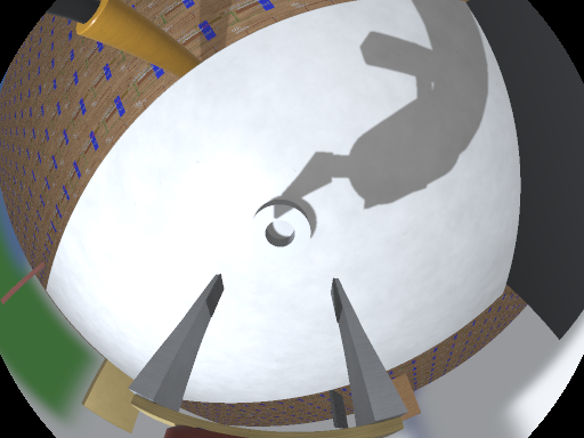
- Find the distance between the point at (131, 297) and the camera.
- 27.9 cm.
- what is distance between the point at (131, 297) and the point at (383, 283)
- 45.1 cm.
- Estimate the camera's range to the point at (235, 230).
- 23.1 cm.
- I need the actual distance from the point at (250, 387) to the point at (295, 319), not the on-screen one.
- 34.7 cm.
